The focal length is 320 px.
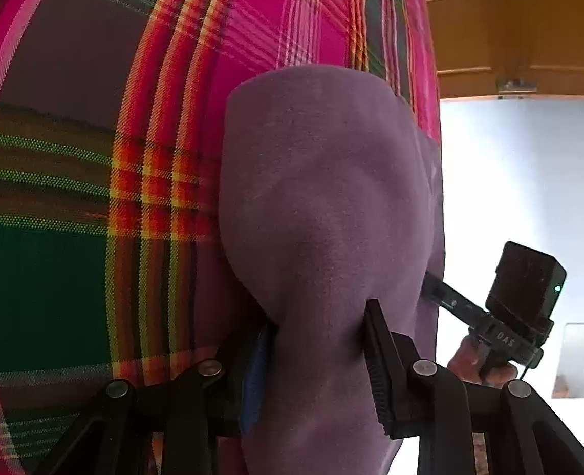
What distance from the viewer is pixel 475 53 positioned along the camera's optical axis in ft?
3.540

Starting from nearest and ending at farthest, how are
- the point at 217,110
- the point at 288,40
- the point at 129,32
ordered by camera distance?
1. the point at 129,32
2. the point at 217,110
3. the point at 288,40

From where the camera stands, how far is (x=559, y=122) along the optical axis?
102.5 cm

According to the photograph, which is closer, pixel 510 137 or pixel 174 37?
pixel 174 37

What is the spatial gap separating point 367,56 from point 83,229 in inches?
8.12

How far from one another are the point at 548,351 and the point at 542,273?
1.365 m

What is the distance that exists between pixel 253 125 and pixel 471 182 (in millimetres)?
1549

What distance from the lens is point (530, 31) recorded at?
0.898 metres

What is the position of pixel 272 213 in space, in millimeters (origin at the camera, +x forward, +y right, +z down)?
(100, -6, -8)

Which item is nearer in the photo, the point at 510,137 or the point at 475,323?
the point at 475,323

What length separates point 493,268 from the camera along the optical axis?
128.9cm

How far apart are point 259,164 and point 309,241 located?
0.097 ft

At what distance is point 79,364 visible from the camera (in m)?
0.064

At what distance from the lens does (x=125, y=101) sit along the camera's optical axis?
70 mm

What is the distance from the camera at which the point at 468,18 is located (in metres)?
1.088

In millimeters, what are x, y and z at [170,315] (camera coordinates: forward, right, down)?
(89, -37, 24)

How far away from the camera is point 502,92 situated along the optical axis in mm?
1010

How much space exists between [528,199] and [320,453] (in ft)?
5.066

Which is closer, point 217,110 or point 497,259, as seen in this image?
point 217,110

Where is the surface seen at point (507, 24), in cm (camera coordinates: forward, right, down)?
(96.8, 99.0, -100.2)

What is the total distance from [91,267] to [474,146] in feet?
5.383

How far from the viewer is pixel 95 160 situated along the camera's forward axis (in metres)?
0.066

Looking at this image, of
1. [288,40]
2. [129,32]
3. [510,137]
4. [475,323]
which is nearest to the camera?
[129,32]
